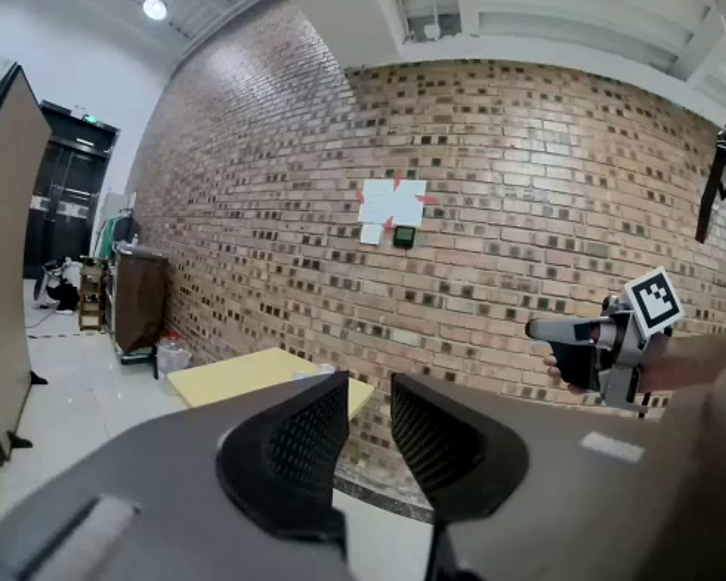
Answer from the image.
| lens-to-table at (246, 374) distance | 33.5 in |
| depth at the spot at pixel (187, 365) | 60.8 in |
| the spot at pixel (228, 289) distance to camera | 54.7 in |
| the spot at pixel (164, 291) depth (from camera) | 72.6 in |
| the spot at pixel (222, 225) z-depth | 56.4 in |
